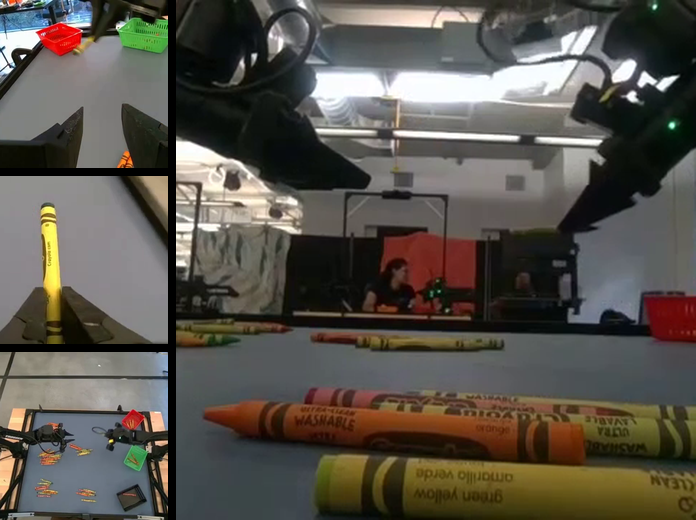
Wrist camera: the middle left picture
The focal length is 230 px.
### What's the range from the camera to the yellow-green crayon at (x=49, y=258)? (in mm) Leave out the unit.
112

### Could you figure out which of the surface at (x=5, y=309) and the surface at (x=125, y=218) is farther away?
surface at (x=125, y=218)

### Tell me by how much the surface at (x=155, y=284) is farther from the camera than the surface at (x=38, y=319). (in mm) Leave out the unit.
237

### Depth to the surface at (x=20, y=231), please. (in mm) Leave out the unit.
257

